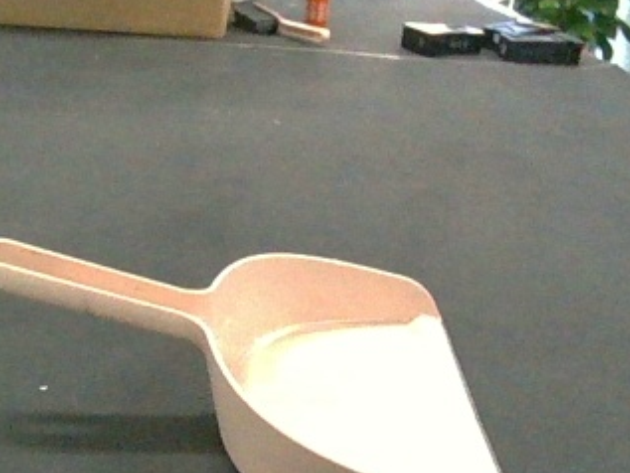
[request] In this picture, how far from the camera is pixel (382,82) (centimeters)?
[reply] Maybe 129.9 cm.
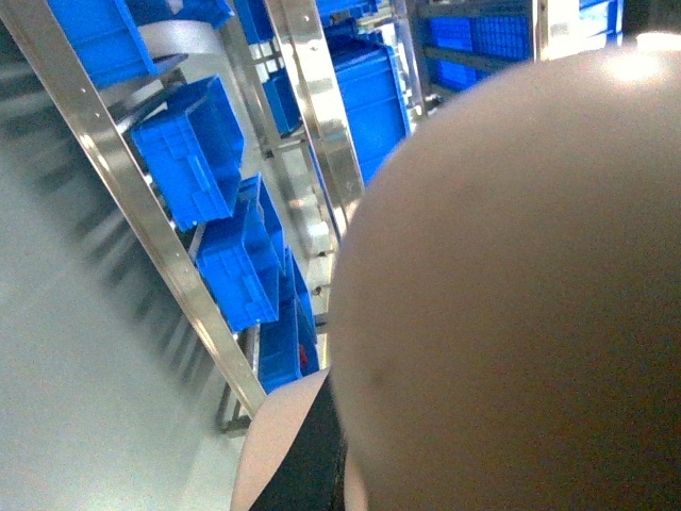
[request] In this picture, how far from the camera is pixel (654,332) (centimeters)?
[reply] Maybe 4.9 cm.
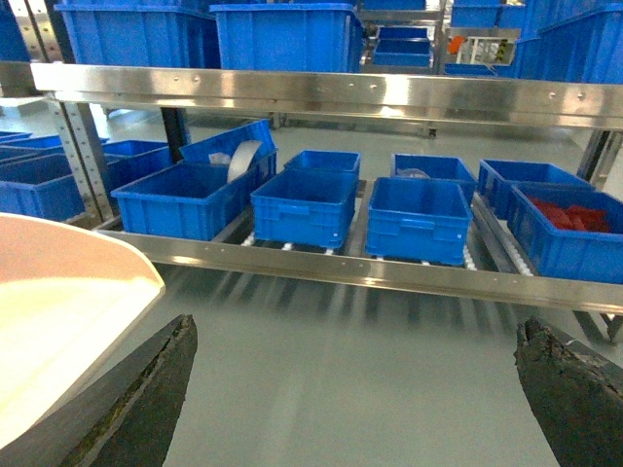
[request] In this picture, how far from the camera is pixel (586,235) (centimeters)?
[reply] Maybe 112.9 cm.
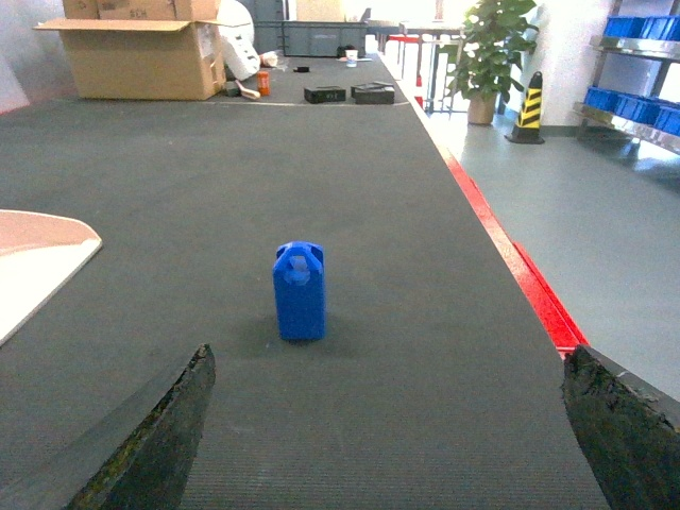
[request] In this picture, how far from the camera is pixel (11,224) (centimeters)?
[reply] Maybe 54.1 cm.
